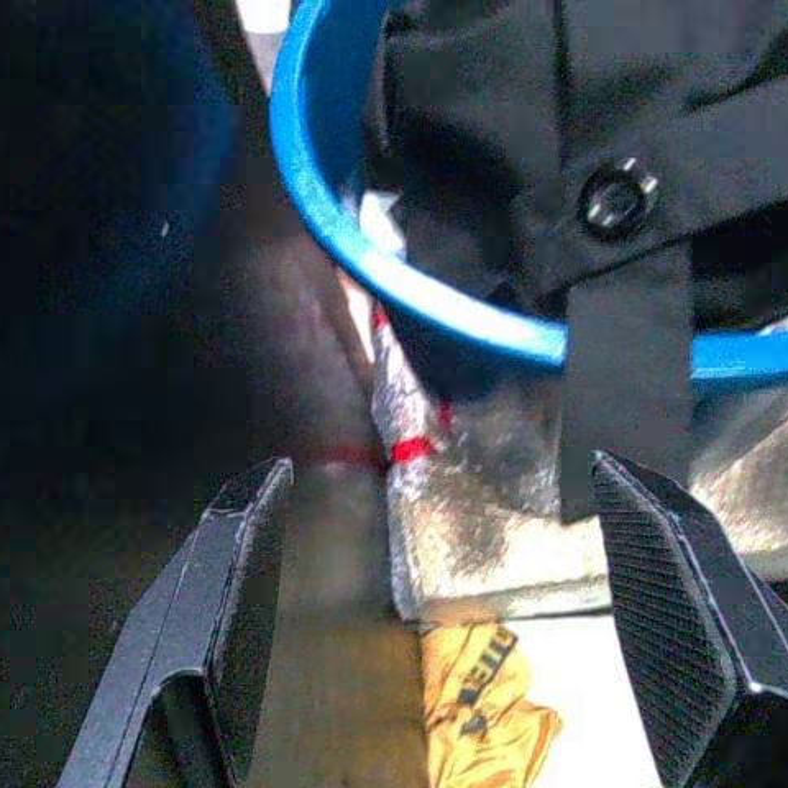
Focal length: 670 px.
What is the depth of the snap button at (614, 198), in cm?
19.5
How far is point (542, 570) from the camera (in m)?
0.451
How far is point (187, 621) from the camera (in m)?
0.075
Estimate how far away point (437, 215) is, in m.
0.265
